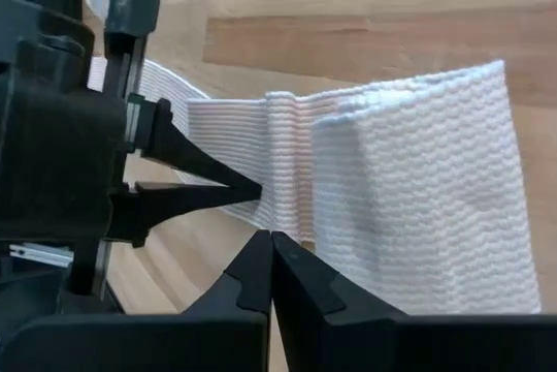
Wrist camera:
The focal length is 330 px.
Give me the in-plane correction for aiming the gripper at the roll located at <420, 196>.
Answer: 4.8 centimeters to the right, then 1.5 centimeters up
